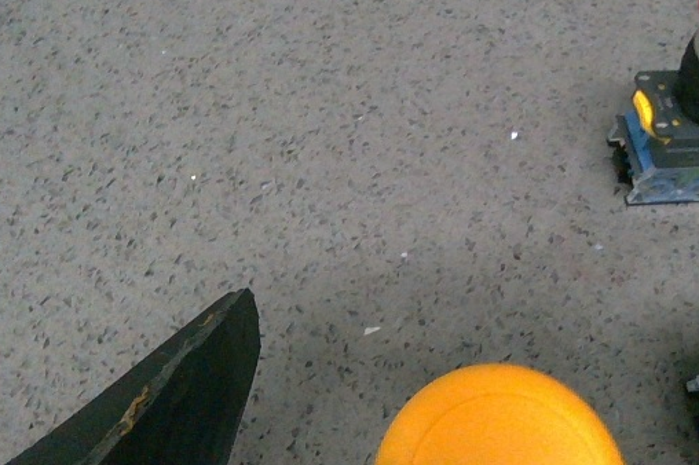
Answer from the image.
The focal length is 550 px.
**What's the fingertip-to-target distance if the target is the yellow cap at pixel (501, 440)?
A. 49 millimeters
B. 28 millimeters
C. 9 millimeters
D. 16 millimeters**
B

